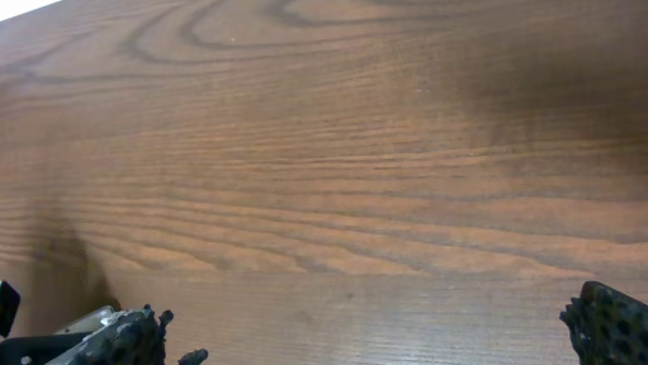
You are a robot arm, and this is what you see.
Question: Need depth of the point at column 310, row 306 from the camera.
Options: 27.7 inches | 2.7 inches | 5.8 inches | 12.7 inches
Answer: 12.7 inches

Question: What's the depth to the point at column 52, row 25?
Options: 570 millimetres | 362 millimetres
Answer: 570 millimetres

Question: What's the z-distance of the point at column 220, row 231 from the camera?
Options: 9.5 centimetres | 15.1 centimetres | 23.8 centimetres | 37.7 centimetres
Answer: 37.7 centimetres

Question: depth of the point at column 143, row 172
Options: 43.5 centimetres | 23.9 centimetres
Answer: 43.5 centimetres

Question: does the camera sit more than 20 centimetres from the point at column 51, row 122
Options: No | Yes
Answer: Yes

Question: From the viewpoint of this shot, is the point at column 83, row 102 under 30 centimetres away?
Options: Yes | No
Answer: No

